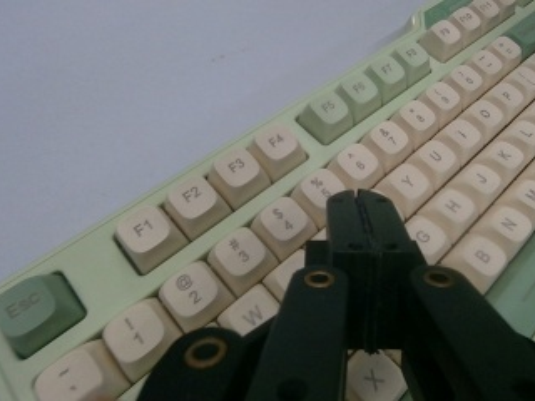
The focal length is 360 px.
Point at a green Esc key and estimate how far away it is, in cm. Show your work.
Position in the image: (37, 308)
Edges: (19, 284), (54, 336)
Span in the image = sqrt((54 - 19)**2 + (336 - 284)**2) = 63 px
True span ~ 1.9 cm
Distance from the camera = focal length * true span / span in the image = 360 * 1.9 / 63 = 10.9 cm
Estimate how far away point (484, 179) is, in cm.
14.5
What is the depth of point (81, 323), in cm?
11.1
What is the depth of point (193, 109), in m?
0.20
